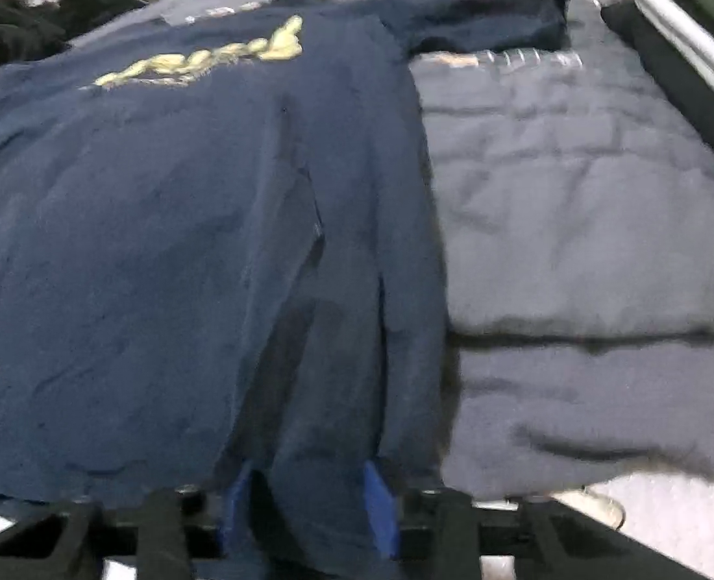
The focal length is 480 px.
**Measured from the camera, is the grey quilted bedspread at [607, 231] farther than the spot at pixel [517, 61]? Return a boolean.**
false

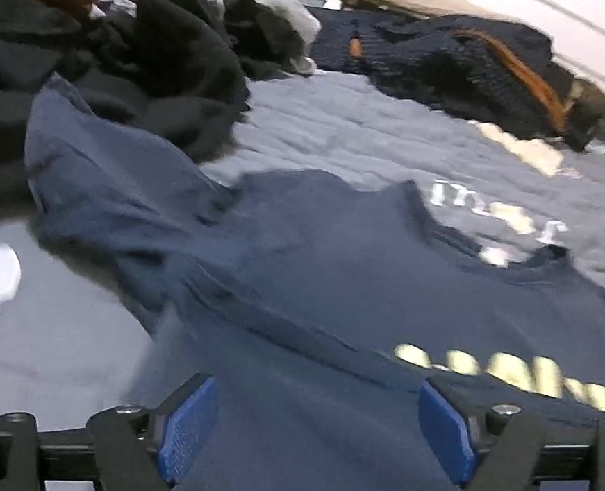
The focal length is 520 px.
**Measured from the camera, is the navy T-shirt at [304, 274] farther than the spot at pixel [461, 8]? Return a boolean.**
false

